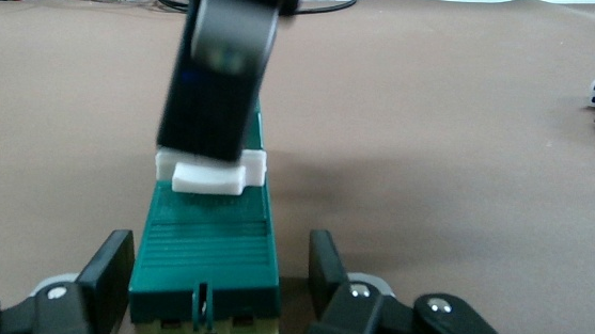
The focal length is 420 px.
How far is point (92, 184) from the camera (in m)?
0.21
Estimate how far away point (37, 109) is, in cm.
28.5
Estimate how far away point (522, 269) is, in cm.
16.0
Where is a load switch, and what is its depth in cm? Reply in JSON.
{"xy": [205, 245], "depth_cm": 13.1}
